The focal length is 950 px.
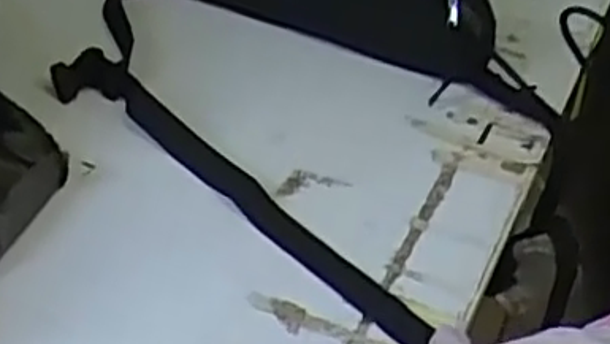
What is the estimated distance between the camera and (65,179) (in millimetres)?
624

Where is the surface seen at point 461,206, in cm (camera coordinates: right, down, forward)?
(10.7, 2.4, 65.0)

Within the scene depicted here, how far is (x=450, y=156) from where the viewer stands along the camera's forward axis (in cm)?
68.0

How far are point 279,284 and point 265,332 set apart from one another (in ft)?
0.114

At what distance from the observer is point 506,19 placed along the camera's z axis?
0.802 metres

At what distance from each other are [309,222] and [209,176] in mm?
77

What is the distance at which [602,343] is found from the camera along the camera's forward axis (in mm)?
397

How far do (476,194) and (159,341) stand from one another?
24.8 cm

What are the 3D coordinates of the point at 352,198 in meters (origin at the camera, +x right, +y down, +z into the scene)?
(0.033, 0.019, 0.667)

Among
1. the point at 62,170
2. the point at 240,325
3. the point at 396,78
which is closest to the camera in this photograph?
the point at 240,325

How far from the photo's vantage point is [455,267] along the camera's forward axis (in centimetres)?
60.9

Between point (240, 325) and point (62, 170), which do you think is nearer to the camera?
point (240, 325)

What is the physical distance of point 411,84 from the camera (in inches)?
29.56

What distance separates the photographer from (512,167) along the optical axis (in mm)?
683

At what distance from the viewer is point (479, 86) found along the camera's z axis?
73.6 centimetres

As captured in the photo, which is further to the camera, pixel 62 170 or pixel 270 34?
pixel 270 34

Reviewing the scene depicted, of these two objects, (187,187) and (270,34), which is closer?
(187,187)

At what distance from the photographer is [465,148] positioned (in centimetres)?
69.1

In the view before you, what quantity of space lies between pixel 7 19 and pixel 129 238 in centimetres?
21.9

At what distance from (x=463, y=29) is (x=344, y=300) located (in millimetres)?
264

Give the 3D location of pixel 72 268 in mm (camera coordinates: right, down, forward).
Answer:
(-144, 60, 579)

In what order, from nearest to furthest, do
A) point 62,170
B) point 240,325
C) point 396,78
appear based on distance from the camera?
1. point 240,325
2. point 62,170
3. point 396,78

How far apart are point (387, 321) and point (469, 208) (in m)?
0.124
